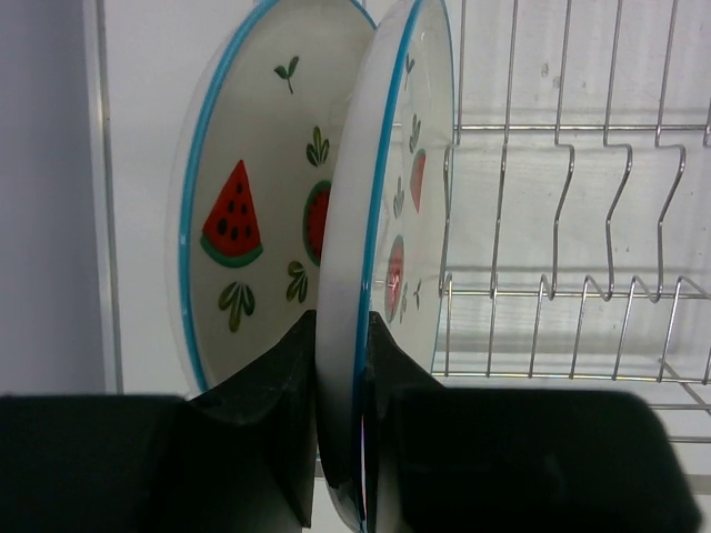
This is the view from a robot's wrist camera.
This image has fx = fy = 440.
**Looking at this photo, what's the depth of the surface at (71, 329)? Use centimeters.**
Roughly 34.5 centimeters.

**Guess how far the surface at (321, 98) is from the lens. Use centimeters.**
16.8 centimeters, roughly.

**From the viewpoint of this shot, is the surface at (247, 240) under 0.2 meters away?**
Yes

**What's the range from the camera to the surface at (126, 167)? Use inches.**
It's about 12.3 inches away.

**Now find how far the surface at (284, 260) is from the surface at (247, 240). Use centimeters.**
I'd say 2.0 centimeters.

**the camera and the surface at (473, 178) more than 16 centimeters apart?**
Yes

